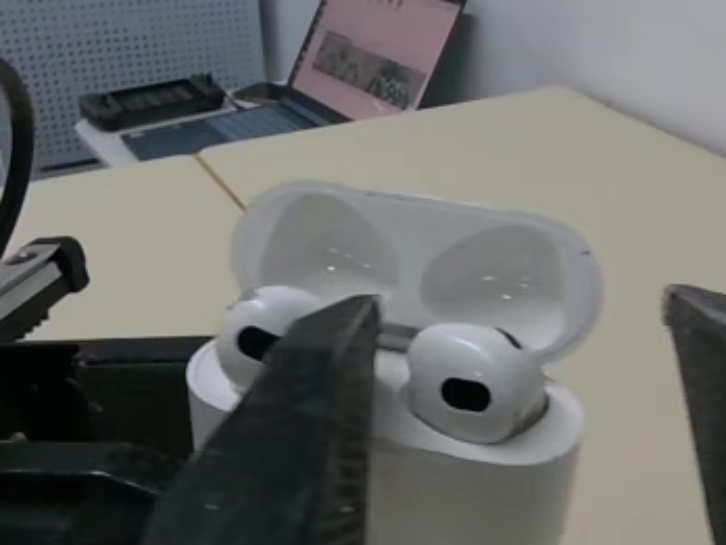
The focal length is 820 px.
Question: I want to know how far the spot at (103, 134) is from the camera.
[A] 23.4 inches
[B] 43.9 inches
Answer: B

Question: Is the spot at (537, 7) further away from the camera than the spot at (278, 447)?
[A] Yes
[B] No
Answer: A

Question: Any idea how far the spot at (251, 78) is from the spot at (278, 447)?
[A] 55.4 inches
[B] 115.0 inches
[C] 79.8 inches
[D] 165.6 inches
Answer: A

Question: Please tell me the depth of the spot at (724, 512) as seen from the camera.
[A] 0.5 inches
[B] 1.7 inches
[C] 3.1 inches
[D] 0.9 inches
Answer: C

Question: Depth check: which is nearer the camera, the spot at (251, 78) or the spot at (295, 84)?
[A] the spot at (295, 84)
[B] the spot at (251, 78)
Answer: A

